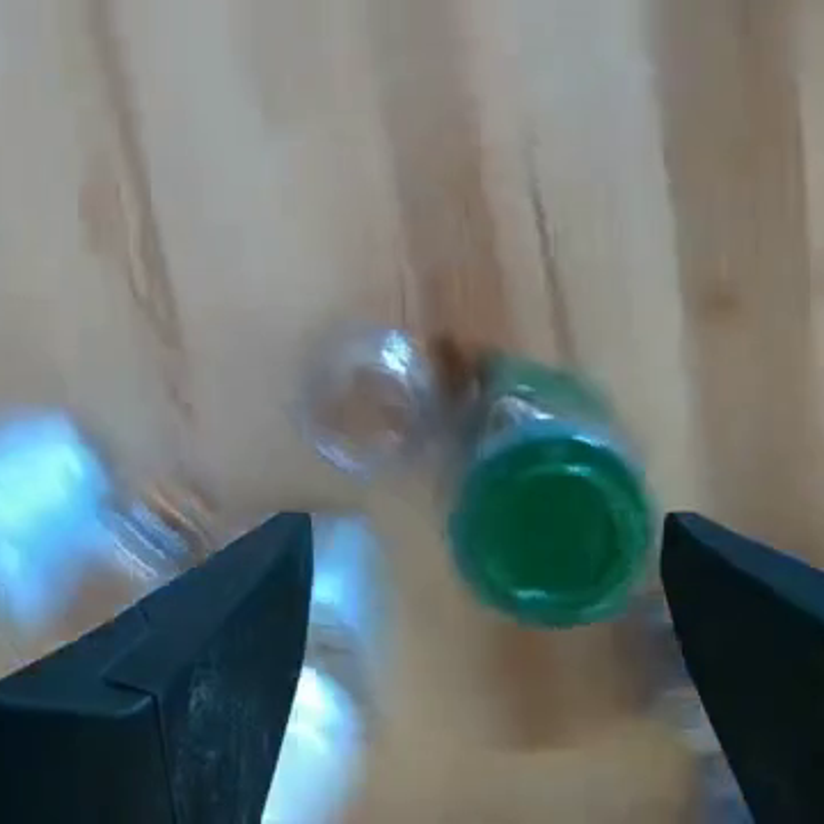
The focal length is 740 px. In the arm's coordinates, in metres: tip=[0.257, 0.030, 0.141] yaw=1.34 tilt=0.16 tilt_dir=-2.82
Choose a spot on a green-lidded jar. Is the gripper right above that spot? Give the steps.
Green-lidded jar: pixel (548, 525)
Going straight down, the gripper lands at: (491, 456)
Offset right in the picture ≈ 0.012 m
Offset up in the picture ≈ -0.014 m
Picture right, in the arm's axes = (cos(yaw), sin(yaw)) = (cos(1.34), sin(1.34)) = (0.229, 0.973)
Picture up, in the arm's axes = (-sin(yaw), cos(yaw)) = (-0.973, 0.229)
Move = offset right × picture right + offset up × picture up = 0.012 × (0.229, 0.973) + (-0.014) × (-0.973, 0.229) = (0.016, 0.008) m
Target = tip + move = (0.257, 0.030) + (0.016, 0.008) = (0.273, 0.038) m
Length of the move = √(0.016² + 0.008²) = 0.018 m
Lined up (within 0.02 m)? 0.018 < 0.02, so yes
